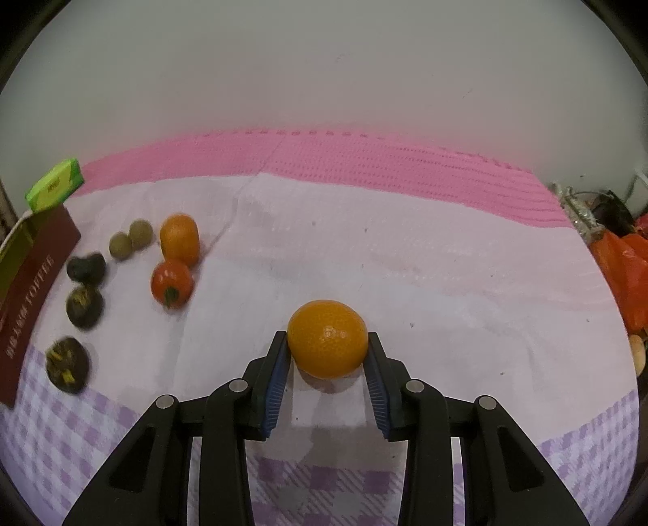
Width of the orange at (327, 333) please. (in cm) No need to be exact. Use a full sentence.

The orange at (327, 333) is roughly 4 centimetres across.

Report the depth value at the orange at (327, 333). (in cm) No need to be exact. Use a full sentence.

In this image, the depth of the orange at (327, 333) is roughly 10 centimetres.

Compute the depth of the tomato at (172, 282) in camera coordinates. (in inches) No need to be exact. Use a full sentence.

Looking through the camera, the tomato at (172, 282) is about 5 inches away.

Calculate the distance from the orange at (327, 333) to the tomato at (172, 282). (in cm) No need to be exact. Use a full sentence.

As the crow flies, the orange at (327, 333) to the tomato at (172, 282) is 10 centimetres.

